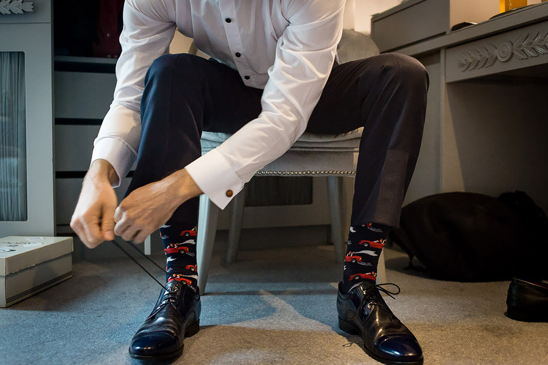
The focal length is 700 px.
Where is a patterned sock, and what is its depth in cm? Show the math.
Pixel: (363, 253)
Edge pixels: (347, 292), (375, 223)
Span in the image = sqrt((375 - 347)**2 + (292 - 223)**2) = 74 px
Physical span ~ 16.4 cm
Distance = focal length * physical span / span in the image = 700 * 16.4 / 74 = 155.1 cm
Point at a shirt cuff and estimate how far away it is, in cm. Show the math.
Pixel: (215, 177)
Edge pixels: (198, 158), (232, 198)
Span in the image = sqrt((232 - 198)**2 + (198 - 158)**2) = 52 px
Physical span ~ 10.1 cm
Distance = focal length * physical span / span in the image = 700 * 10.1 / 52 = 136.0 cm
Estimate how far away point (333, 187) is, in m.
2.271
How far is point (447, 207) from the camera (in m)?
2.145
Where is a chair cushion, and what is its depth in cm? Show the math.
Pixel: (301, 143)
Edge pixels: (201, 140), (359, 142)
Span in the image = sqrt((359 - 201)**2 + (142 - 140)**2) = 158 px
Physical span ~ 40.8 cm
Distance = focal length * physical span / span in the image = 700 * 40.8 / 158 = 180.8 cm
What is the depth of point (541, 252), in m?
2.094
